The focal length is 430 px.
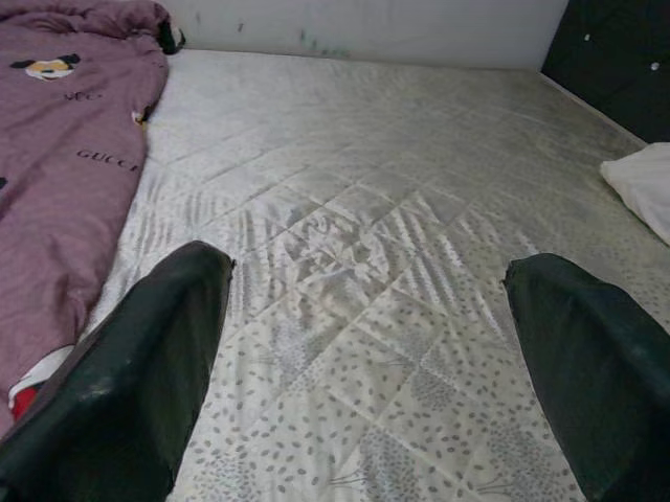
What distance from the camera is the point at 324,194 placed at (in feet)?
2.451

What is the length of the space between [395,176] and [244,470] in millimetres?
586

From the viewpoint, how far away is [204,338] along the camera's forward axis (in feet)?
0.270

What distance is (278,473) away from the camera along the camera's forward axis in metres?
0.394

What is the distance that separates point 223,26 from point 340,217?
85.5 centimetres

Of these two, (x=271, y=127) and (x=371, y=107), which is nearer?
(x=271, y=127)

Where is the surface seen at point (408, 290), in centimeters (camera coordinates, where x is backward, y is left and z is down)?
(-59.3, -10.1, 6.1)

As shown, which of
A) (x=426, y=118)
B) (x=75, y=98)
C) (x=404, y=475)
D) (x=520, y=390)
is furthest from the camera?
(x=426, y=118)

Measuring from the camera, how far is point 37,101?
2.682 feet

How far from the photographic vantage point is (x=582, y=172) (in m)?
0.945

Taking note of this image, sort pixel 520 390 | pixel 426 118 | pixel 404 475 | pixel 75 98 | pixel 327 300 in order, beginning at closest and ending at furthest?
pixel 404 475
pixel 520 390
pixel 327 300
pixel 75 98
pixel 426 118

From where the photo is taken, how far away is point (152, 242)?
0.607m

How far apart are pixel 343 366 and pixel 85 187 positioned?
0.476 m

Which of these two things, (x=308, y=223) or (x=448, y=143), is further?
(x=448, y=143)

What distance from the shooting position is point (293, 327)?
1.710 ft

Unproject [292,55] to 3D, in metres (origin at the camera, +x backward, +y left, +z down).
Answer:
(-1.295, 0.133, -0.583)

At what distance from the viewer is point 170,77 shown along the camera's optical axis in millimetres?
1053

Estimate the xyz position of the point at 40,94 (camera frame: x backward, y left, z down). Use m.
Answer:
(-0.843, 0.589, -0.303)

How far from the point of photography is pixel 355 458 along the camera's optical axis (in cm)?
41.2

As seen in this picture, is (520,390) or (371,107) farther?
(371,107)

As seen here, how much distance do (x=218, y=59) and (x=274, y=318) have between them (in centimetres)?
93.8

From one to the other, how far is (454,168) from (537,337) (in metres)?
0.832

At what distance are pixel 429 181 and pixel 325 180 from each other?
0.207 meters
